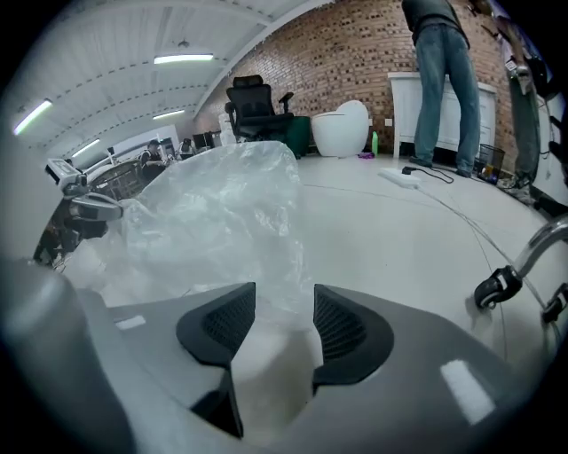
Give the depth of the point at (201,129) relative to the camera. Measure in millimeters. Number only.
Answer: 4283
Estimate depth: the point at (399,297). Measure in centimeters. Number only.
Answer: 10.7
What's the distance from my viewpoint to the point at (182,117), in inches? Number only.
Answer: 154.2
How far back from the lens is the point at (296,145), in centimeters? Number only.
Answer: 155.2
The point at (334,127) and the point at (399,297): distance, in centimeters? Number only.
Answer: 138.7
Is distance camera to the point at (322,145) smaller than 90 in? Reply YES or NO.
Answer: YES
